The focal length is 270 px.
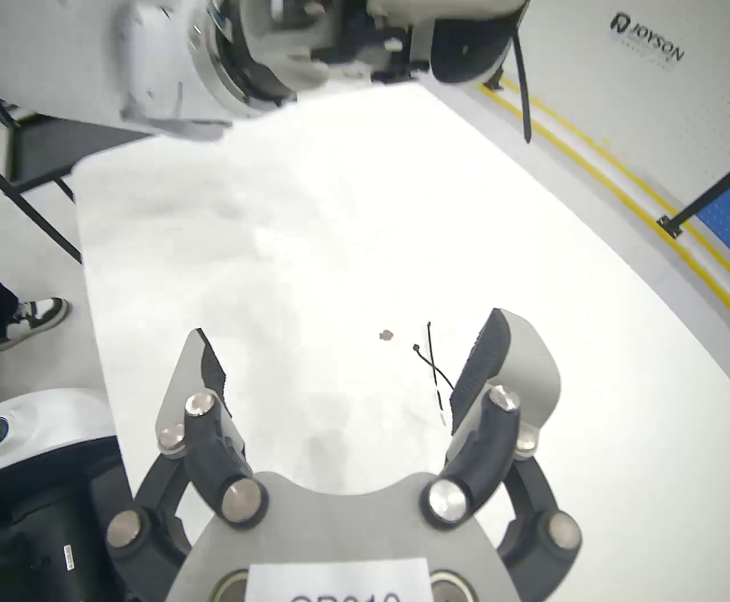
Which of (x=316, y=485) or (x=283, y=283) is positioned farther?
(x=283, y=283)

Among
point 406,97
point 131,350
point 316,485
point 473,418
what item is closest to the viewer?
point 473,418

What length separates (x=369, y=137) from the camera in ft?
1.313

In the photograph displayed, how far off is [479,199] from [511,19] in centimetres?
30.1

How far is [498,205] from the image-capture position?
14.17 inches

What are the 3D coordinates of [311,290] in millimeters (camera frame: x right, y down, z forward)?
(-44, -5, 280)

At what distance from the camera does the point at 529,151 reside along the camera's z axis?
132.3 centimetres

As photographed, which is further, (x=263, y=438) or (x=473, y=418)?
(x=263, y=438)

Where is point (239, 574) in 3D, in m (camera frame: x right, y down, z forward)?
(-0.020, 0.049, 0.046)

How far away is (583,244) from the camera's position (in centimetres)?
34.5

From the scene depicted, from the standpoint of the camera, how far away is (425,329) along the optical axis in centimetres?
27.2

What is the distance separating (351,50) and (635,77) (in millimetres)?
1598

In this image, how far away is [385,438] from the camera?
226mm

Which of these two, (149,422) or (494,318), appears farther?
(149,422)

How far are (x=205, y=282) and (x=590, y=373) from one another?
0.398 metres

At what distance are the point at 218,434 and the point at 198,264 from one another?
0.825ft

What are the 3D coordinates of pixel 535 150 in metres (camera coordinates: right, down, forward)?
(0.915, -0.731, 1.327)

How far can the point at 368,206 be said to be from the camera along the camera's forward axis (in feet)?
1.112

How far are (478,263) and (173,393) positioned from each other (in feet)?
1.019

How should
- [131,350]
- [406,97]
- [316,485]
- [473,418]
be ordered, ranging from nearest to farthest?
[473,418], [316,485], [131,350], [406,97]

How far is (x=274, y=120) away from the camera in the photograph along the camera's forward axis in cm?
40.0

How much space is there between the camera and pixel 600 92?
3.489 feet

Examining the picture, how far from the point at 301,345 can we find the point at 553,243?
333 millimetres
